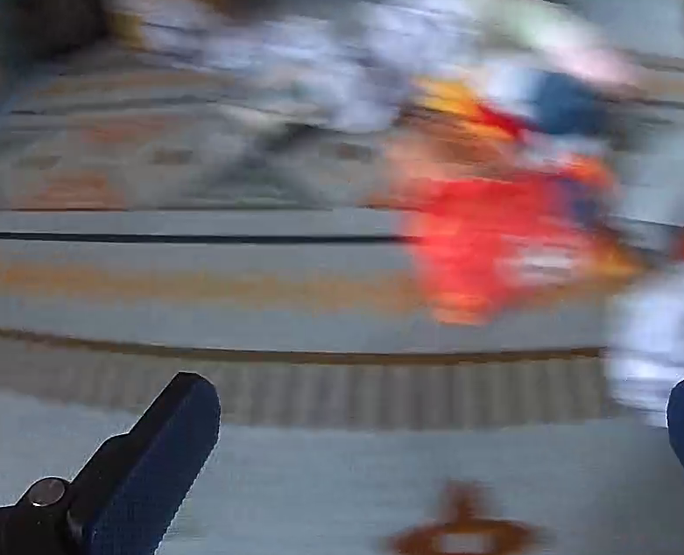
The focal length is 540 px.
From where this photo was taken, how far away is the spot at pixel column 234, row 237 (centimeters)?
Roughly 23.6 centimeters from the viewpoint.
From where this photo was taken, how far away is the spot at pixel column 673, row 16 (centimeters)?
Roughly 37.5 centimeters from the viewpoint.
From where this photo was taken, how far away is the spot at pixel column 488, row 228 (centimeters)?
Roughly 19.1 centimeters from the viewpoint.
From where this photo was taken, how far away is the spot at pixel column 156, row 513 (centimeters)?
Roughly 8.3 centimeters from the viewpoint.
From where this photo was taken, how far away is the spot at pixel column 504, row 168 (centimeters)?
Roughly 22.4 centimeters from the viewpoint.
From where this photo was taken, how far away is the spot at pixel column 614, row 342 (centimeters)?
Roughly 18.0 centimeters from the viewpoint.
